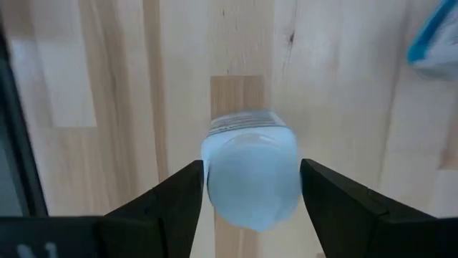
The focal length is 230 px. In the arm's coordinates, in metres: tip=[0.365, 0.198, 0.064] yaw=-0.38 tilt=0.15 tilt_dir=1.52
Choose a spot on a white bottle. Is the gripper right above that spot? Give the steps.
White bottle: pixel (248, 144)
Where the gripper would land: (254, 170)
Gap right in the image ≈ -0.003 m
Gap up in the image ≈ 0.014 m
Image right, in the arm's axes = (cos(yaw), sin(yaw)) = (cos(-0.38), sin(-0.38)) = (0.929, -0.371)
Image up, in the arm's axes = (-sin(yaw), cos(yaw)) = (0.371, 0.929)
Move = gap right × image right + gap up × image up = -0.003 × (0.929, -0.371) + 0.014 × (0.371, 0.929) = (0.002, 0.014) m
New position = tip + move = (0.365, 0.198) + (0.002, 0.014) = (0.367, 0.212) m
Length of the move = √(0.002² + 0.014²) = 0.014 m
Lined up (within 0.02 m)? 0.014 < 0.02, so yes
